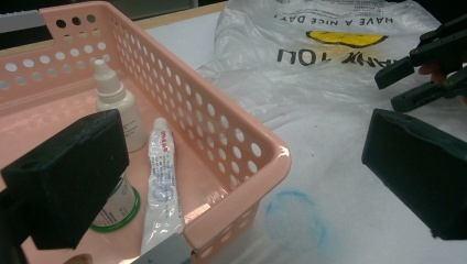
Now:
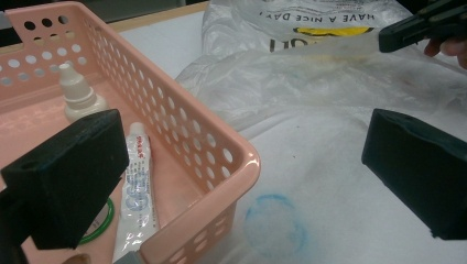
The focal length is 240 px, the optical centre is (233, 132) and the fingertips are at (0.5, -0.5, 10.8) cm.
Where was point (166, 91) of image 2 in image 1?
[194, 88]
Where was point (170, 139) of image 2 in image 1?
[193, 134]
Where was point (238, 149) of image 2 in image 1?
[268, 143]
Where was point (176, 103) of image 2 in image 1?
[204, 99]
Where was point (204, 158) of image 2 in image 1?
[229, 153]
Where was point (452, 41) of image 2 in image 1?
out of view
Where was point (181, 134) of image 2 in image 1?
[206, 129]
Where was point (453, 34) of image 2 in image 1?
out of view
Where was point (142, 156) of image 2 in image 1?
[166, 150]
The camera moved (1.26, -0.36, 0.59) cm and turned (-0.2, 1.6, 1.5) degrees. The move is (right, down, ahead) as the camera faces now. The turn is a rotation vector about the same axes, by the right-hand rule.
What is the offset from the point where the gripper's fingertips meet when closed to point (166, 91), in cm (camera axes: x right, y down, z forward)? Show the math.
In image 1: (194, 88)
Lens distortion: small
Corrected for the turn = (194, 88) rotated by (0.2, -1.6, -1.5) degrees = (186, 88)
Disparity in x = 186 − 166 = 20 px
Pixels from centre = 186 − 233 = -47 px
Depth = (focal length × move right − pixels from centre × move ahead) ÷ disparity = (240 × 1.26 − (-47) × 0.59) ÷ 20 = (302.4 − (-27.73)) ÷ 20 = 330.13 ÷ 20 = 16.5 cm
Right of the camera = (x − centre x) × depth ÷ focal length = (166 − 233) × 16.5 ÷ 240 = -4.6 cm
Down from the camera = (y − centre y) × depth ÷ focal length = (91 − 132) × 16.5 ÷ 240 = -2.8 cm
Offset = (right, down, depth) − fingertips = (-4.6, -2.8, 16.5) − (0.5, -0.5, 10.8) = (-5.1, -2.3, 5.7) cm
Would the fingertips close on that exact spot? no
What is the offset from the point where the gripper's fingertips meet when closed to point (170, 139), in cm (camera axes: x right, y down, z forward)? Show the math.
In image 1: (193, 134)
Lens distortion: small
Corrected for the turn = (193, 134) rotated by (0.2, -1.6, -1.5) degrees = (186, 134)
Disparity in x = 186 − 170 = 16 px
Pixels from centre = 186 − 233 = -47 px
Depth = (focal length × move right − pixels from centre × move ahead) ÷ disparity = (240 × 1.26 − (-47) × 0.59) ÷ 16 = (302.4 − (-27.73)) ÷ 16 = 330.13 ÷ 16 = 20.6 cm
Right of the camera = (x − centre x) × depth ÷ focal length = (170 − 233) × 20.6 ÷ 240 = -5.4 cm
Down from the camera = (y − centre y) × depth ÷ focal length = (139 − 132) × 20.6 ÷ 240 = 0.6 cm
Offset = (right, down, depth) − fingertips = (-5.4, 0.6, 20.6) − (0.5, -0.5, 10.8) = (-5.9, 1.1, 9.8) cm
Would the fingertips close on that exact spot? no
